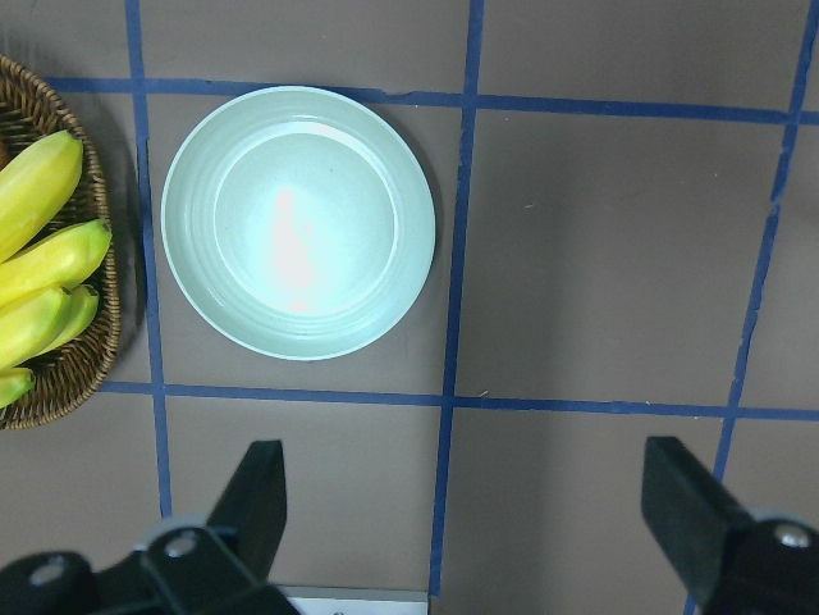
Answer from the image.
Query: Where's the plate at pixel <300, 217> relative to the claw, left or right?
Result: Left
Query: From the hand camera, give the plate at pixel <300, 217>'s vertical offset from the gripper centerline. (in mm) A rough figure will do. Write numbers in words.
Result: Forty-three millimetres up
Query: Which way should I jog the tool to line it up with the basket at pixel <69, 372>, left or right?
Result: Left
